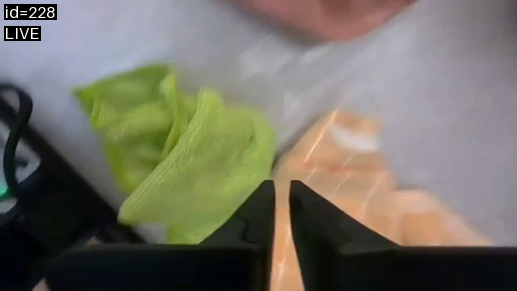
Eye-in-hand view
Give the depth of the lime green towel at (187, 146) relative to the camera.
Somewhere near 17.2 centimeters.

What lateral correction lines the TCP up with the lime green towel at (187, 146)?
Something like 5.9 centimeters to the left.

